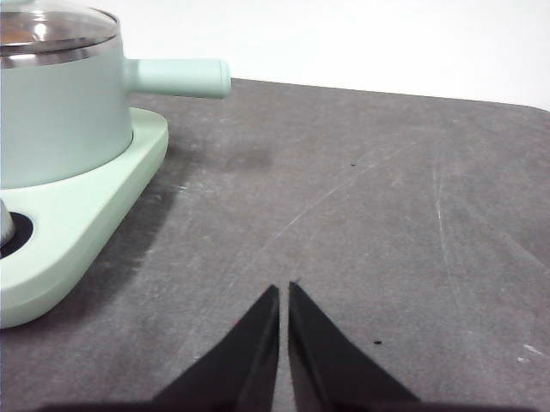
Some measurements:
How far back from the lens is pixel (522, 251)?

33.9cm.

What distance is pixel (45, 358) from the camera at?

22.0cm.

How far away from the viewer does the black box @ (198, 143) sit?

Not in this picture.

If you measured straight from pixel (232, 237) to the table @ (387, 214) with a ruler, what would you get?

15.0cm.

